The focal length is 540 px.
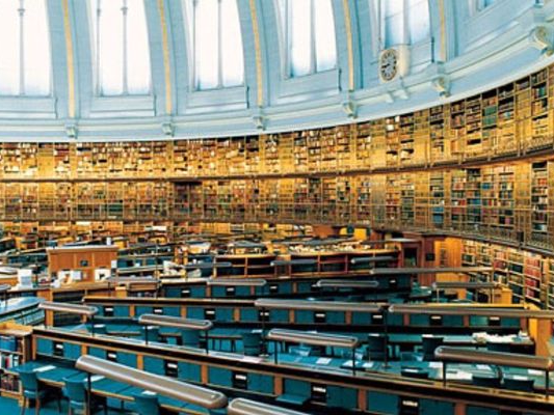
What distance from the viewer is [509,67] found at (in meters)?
10.3

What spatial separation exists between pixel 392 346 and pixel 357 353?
0.56 meters

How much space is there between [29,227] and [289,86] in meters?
10.7

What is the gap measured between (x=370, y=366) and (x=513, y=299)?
5960 mm

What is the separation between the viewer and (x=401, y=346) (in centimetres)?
701

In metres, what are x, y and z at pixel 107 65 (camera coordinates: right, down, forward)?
(-6.18, -5.18, 19.97)

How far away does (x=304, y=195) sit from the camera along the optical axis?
1716cm

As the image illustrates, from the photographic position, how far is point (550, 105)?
356 inches

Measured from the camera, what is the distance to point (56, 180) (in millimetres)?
19206

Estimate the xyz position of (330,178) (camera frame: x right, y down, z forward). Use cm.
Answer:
(161, -87, 1650)

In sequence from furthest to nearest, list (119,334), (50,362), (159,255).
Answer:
1. (159,255)
2. (119,334)
3. (50,362)

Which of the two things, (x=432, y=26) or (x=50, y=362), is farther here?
(x=432, y=26)

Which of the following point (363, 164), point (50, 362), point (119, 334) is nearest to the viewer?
point (50, 362)

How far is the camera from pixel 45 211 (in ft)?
64.4

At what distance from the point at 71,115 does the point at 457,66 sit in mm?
13737

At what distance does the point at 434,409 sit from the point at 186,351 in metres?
2.59

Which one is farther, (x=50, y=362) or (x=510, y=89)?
(x=510, y=89)

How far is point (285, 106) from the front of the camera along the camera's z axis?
1733 cm

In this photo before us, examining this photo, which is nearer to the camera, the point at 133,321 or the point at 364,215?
the point at 133,321

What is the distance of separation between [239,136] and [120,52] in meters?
5.69

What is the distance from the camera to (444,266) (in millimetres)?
13295

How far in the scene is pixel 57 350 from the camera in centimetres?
664

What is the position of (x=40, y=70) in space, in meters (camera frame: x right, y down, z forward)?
(-8.70, -5.06, 20.15)
